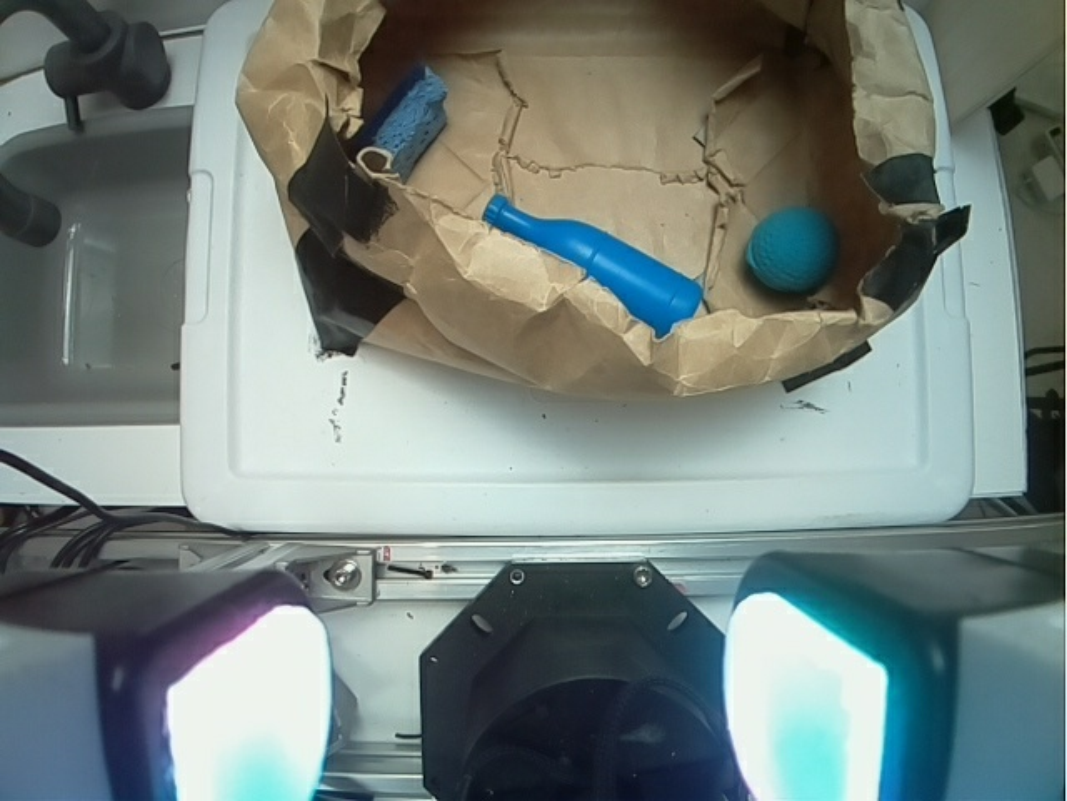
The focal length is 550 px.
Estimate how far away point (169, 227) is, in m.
0.291
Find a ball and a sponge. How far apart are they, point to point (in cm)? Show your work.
Ball: pixel (791, 249), depth ~ 25.1 cm
Sponge: pixel (404, 114), depth ~ 25.9 cm
Difference across the image ~ 19.4 cm
Depth difference = 25.9 - 25.1 = 0.8 cm
Straight-line distance = sqrt(difference across the image**2 + depth difference**2) = sqrt(19.4**2 + 0.8**2) = 19.4 cm
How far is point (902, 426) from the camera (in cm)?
27.3
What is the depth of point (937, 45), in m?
0.273
